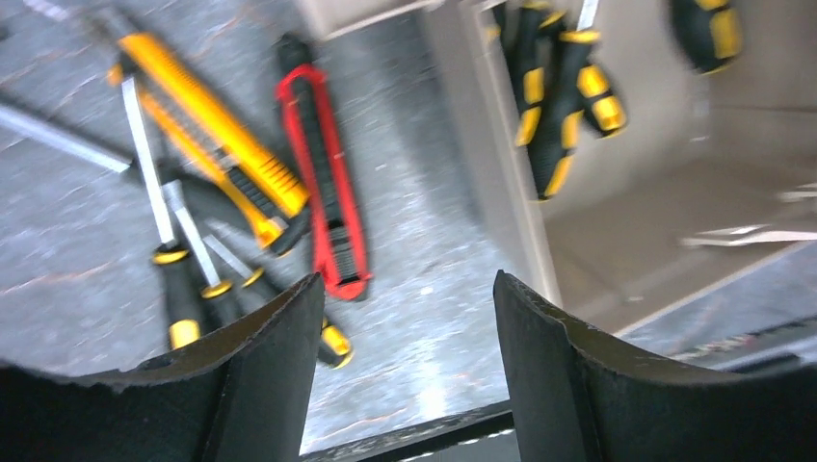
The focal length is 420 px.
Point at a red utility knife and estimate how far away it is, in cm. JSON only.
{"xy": [302, 93], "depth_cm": 21.9}
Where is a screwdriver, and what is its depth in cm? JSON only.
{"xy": [704, 24], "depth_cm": 24.9}
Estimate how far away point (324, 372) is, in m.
0.30
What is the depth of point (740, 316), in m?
0.41
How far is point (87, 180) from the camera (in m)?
0.22
